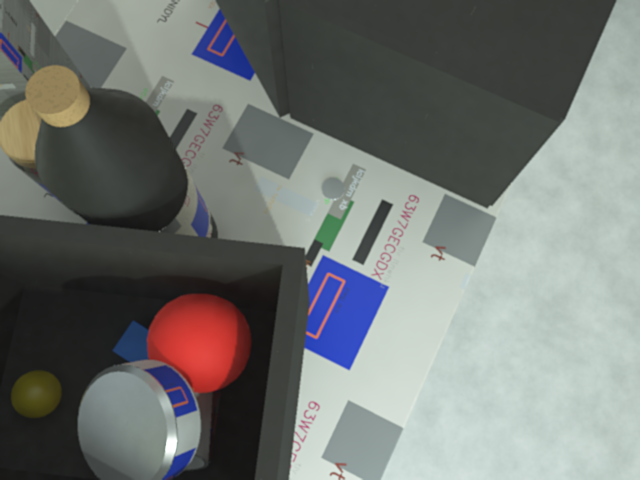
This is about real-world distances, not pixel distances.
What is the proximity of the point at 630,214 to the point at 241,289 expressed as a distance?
1.050 m

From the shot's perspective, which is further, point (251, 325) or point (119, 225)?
point (251, 325)

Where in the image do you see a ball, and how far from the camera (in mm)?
(36,394), 566 mm

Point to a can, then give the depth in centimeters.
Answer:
(139,422), 41.4 centimeters

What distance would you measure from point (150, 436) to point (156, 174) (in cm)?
17.2

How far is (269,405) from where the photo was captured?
1.290 feet

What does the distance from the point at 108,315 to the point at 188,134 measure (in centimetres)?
20.8

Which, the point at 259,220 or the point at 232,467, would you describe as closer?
the point at 232,467

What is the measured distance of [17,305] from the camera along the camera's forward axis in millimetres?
623

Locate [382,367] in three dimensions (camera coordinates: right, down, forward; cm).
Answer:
(6.1, 12.5, 61.6)

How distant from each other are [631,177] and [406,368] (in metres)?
0.940

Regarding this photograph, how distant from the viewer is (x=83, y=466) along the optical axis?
588mm

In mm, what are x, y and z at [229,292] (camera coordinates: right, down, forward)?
(-78, 45, 546)

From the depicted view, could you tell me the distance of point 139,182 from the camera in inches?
16.26

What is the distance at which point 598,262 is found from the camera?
127.1 centimetres

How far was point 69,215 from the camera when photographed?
0.656 m

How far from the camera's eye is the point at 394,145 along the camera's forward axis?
24.65 inches

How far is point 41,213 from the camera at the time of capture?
0.657m
